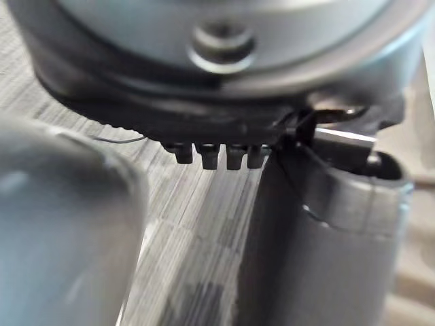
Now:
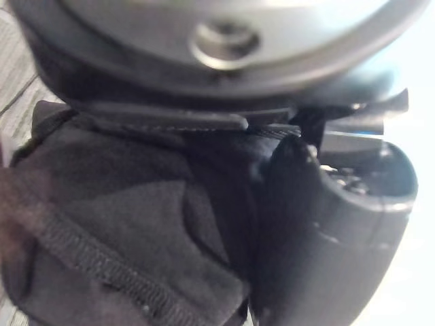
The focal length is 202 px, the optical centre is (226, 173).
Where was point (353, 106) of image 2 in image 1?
moved
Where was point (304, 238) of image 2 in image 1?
on the gripper
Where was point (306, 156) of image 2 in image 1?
moved
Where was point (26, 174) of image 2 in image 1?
out of view
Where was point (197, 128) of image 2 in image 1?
moved
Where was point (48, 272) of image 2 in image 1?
out of view
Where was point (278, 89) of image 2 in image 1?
moved
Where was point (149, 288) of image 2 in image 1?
out of view
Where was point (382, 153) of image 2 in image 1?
moved
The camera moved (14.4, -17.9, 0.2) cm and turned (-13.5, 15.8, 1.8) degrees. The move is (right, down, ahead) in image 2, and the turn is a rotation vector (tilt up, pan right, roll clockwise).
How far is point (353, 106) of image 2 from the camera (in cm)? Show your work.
Same point in image 1: it moved, so can't triangulate
Depth by eye ≈ 5.6 cm
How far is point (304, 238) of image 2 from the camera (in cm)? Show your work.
Same point in image 1: it moves with the camera, so can't triangulate
Depth by eye ≈ 6.4 cm
